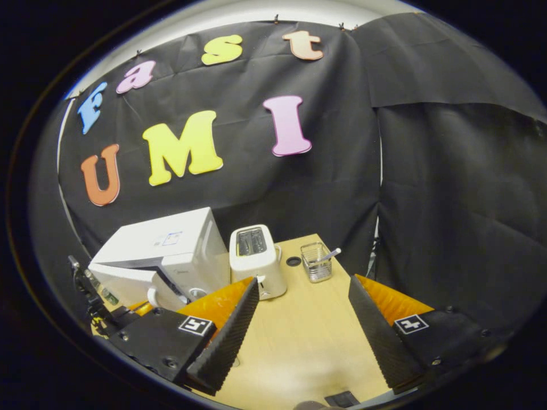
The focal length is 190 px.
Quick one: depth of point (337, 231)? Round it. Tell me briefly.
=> The depth is 0.90m.
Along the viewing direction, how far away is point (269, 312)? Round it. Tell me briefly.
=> I'd estimate 0.41m.
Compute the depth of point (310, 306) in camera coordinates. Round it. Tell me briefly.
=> Estimated at 0.41m.
